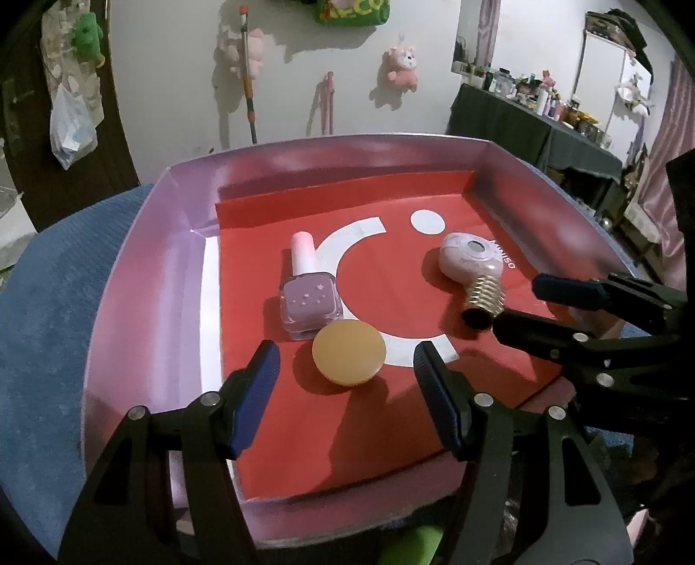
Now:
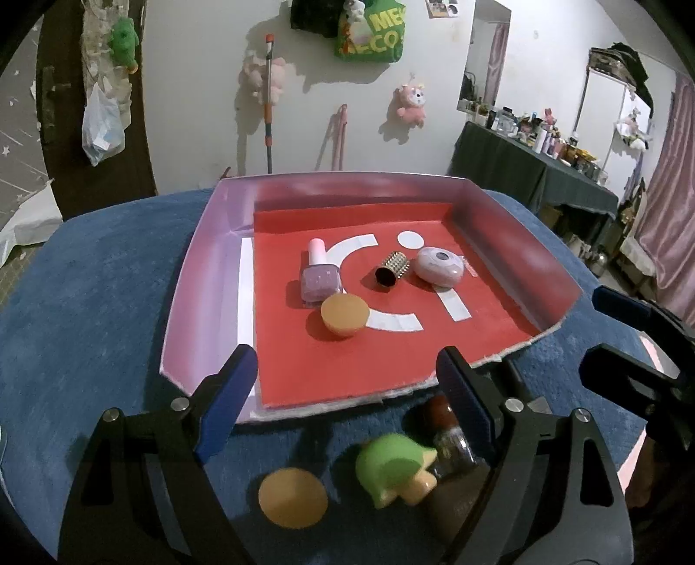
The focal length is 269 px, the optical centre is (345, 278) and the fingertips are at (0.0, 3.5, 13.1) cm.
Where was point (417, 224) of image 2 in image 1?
[433, 199]
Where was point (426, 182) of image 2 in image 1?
[439, 145]
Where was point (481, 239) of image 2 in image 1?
[510, 215]
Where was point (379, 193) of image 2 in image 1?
[381, 161]
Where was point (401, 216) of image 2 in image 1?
[412, 190]
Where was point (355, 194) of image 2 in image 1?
[351, 165]
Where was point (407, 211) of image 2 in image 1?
[418, 183]
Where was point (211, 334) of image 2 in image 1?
[168, 380]
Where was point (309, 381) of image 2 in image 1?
[304, 459]
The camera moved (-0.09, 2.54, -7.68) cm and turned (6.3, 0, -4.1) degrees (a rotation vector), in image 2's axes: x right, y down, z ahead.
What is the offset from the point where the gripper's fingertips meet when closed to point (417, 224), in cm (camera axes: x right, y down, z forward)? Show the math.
In image 1: (433, 199)
Lens distortion: too large to triangulate
Estimated depth ≈ 33.6 cm
Right of the camera ≈ 9.4 cm
Down from the camera ≈ -7.0 cm
From the fingertips = (right, down, depth) − fingertips = (9.4, -7.0, 33.6) − (0.0, 3.5, 13.1) = (9.4, -10.5, 20.5) cm
Between the fingers? no
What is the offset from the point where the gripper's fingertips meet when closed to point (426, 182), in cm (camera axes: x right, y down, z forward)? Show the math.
In image 1: (439, 145)
Lens distortion: too large to triangulate
Estimated depth ≈ 31.3 cm
Right of the camera ≈ 10.3 cm
Down from the camera ≈ -12.0 cm
From the fingertips = (right, down, depth) − fingertips = (10.3, -12.0, 31.3) − (0.0, 3.5, 13.1) = (10.3, -15.5, 18.2) cm
Between the fingers? no
